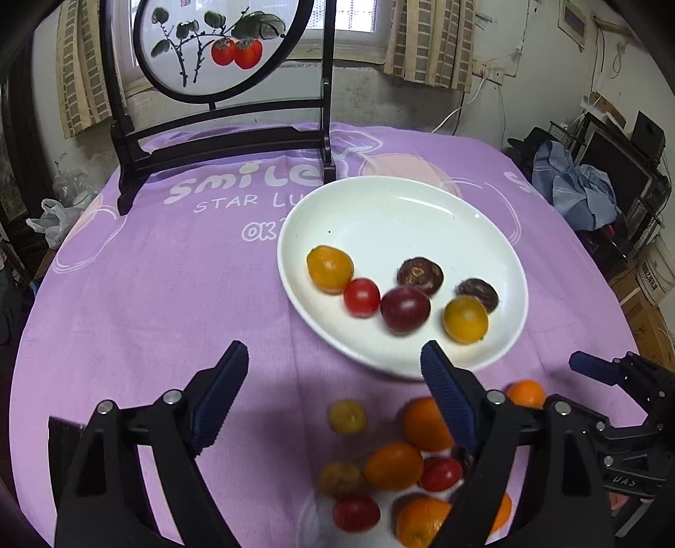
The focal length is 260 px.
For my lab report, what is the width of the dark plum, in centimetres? 3.8
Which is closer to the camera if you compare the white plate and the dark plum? dark plum
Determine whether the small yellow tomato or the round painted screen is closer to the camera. small yellow tomato
